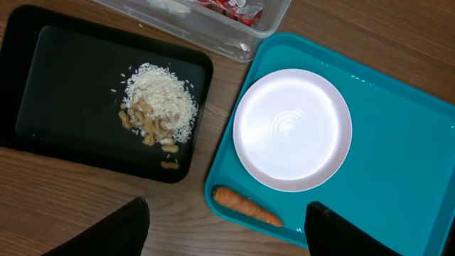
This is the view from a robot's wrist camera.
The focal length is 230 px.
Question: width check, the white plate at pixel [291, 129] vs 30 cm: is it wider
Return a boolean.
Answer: False

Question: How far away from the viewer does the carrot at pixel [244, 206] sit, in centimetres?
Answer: 34.3 cm.

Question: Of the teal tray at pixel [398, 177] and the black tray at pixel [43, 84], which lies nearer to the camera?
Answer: The black tray.

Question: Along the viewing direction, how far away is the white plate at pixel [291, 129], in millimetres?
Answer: 369 mm.

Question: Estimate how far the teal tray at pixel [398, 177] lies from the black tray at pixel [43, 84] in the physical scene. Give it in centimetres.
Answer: 58.5 cm.

